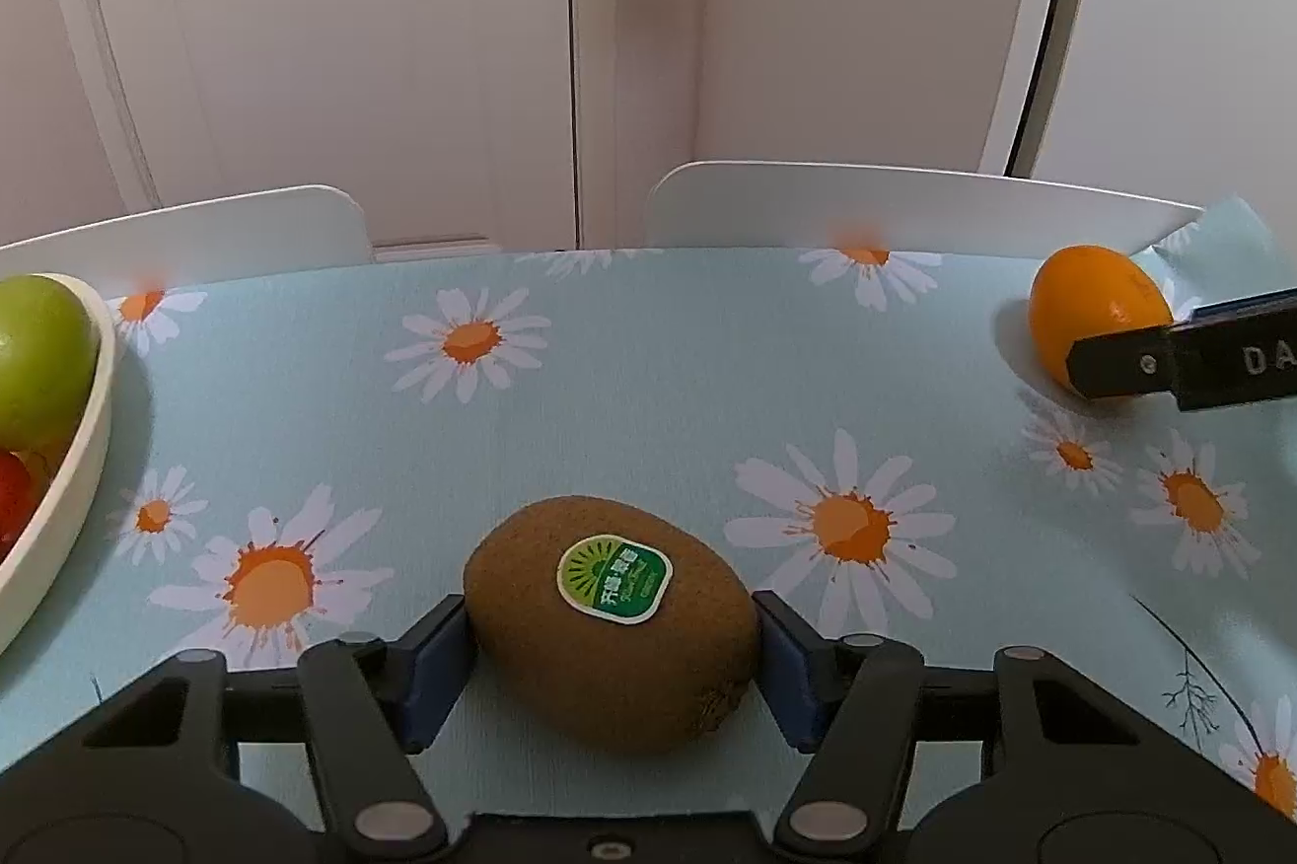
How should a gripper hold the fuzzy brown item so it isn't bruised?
Gently, from both sides
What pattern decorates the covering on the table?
White daisies on light blue
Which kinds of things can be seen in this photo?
Fruit, a bowl, grippers, a tablecloth, chairs
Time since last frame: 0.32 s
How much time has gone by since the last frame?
It has been 0.32 s since the last frame.
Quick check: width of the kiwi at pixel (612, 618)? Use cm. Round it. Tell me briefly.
roughly 6 centimetres
